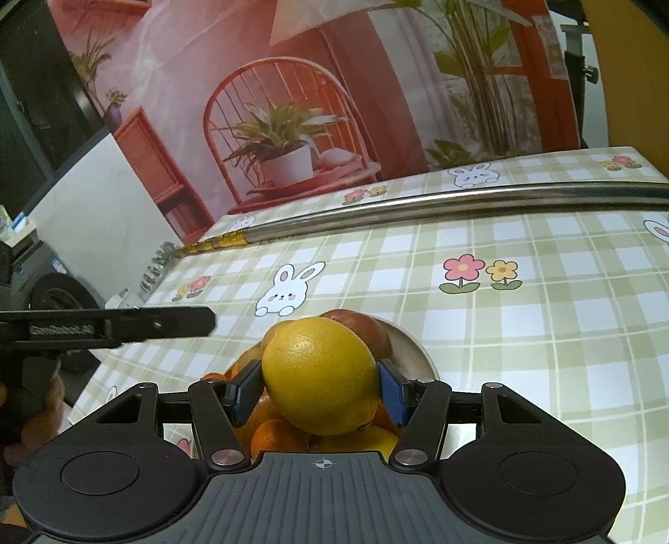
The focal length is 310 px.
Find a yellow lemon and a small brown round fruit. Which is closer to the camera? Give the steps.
Yellow lemon: at (319, 370), depth ≈ 11.6 cm
Small brown round fruit: at (370, 331), depth ≈ 20.2 cm
Comparison: 11.6 < 20.2
Answer: yellow lemon
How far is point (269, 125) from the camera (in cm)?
67.3
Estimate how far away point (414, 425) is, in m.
0.070
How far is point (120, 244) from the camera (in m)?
1.296
